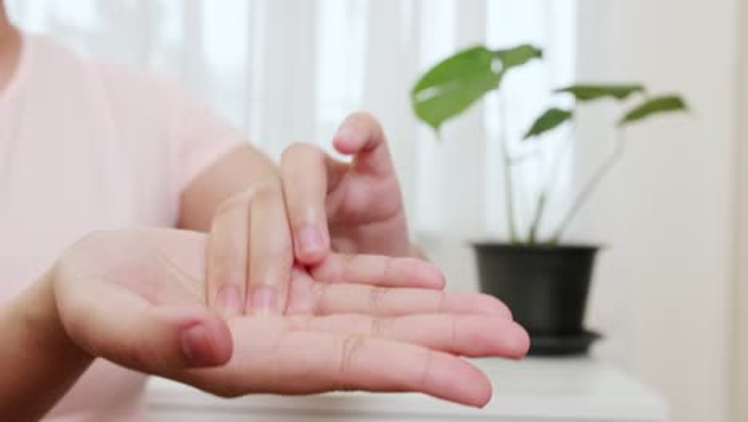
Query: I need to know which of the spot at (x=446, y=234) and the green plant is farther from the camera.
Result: The spot at (x=446, y=234).
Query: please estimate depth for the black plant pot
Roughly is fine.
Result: 5 feet.
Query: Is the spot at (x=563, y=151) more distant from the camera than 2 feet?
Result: Yep.
